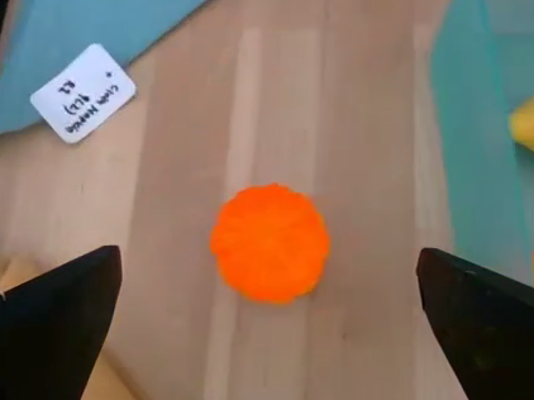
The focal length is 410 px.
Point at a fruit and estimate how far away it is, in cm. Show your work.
Location: (268, 243)
Edges: (210, 244), (328, 244)
Apparent size = 328 - 210 = 118 px
Actual size ≈ 4.9 cm
Depth = focal length × actual size / apparent size = 410 × 4.9 / 118 = 17.0 cm
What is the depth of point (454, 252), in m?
0.191
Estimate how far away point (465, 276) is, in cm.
8.6
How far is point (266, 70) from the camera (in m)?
0.223
